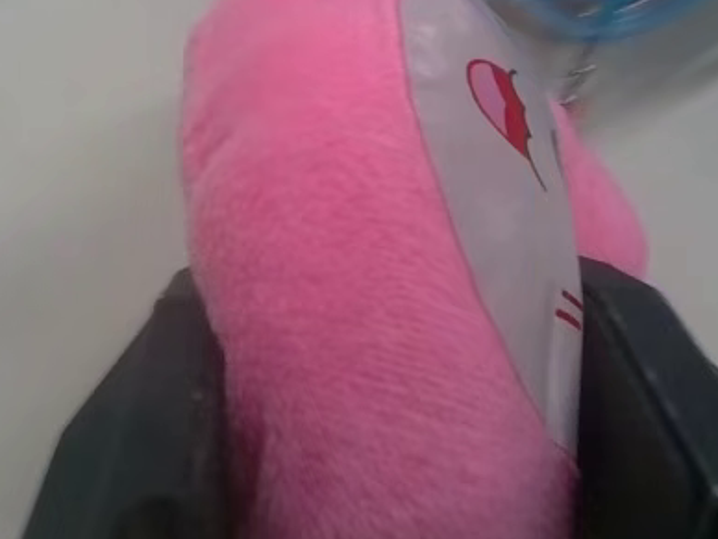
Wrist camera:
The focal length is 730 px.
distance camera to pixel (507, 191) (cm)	7.5
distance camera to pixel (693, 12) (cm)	16.9
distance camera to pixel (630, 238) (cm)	11.6
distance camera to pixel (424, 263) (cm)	6.4
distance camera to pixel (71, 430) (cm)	6.0
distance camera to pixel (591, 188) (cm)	11.1
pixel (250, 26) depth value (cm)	8.6
